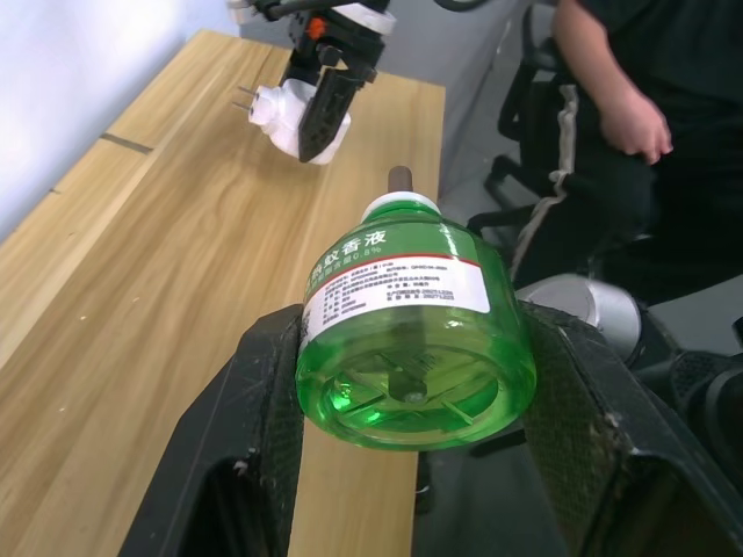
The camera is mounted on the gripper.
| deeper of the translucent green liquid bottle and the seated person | the seated person |
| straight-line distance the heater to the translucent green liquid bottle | 29.4 cm |
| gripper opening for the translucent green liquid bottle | 4.8 cm |
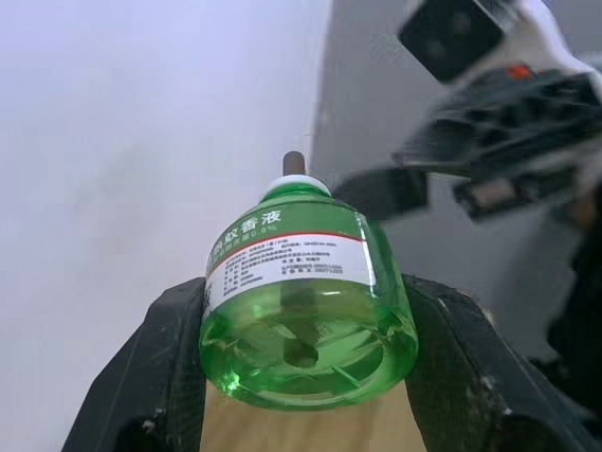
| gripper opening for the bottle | 3.8 cm |
